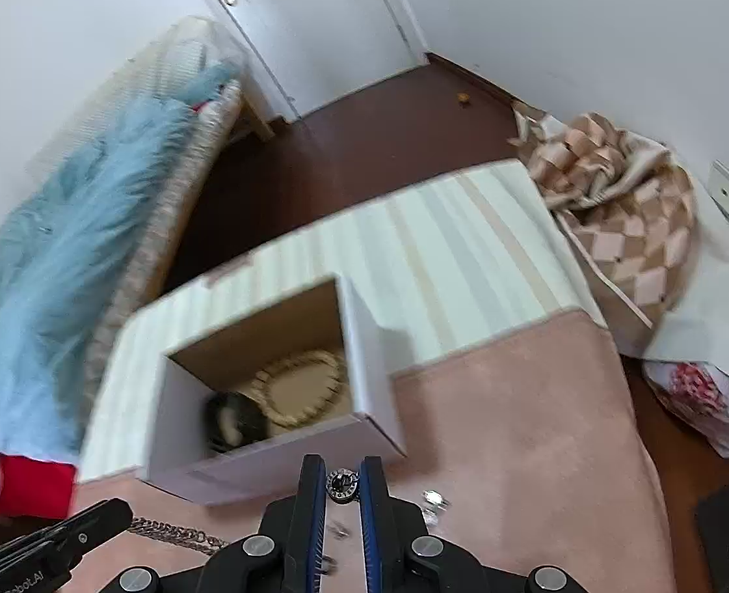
| point 194,260 camera distance (inches) | 62.7 |
| Euclidean distance point 272,22 to point 587,201 (inches) | 80.2 |
| point 587,201/point 331,331 closer to camera | point 331,331 |
| deeper object, point 526,526 vs point 272,22 | point 272,22 |
| point 526,526 ↔ point 194,260 distance (inches) | 64.8 |
| deeper object, point 374,96 vs point 624,338 | point 374,96 |
| distance from point 331,331 to point 624,338 (inches) | 20.5 |
